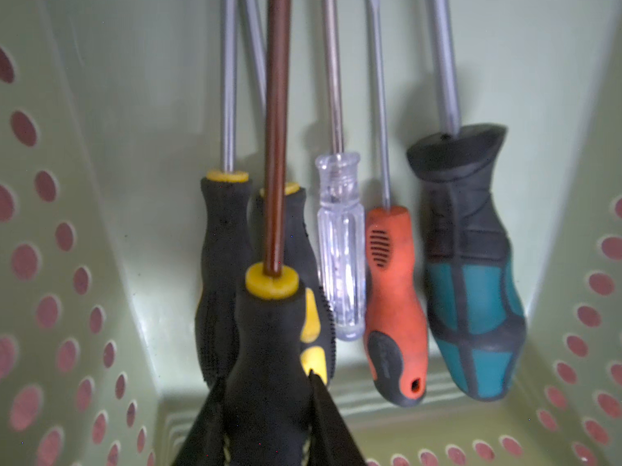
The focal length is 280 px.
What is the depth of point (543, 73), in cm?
10.3
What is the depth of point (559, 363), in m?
0.13
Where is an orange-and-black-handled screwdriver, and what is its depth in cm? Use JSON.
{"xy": [396, 333], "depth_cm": 11.5}
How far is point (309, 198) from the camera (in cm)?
11.4
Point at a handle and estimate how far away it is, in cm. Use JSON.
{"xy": [476, 311], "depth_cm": 10.4}
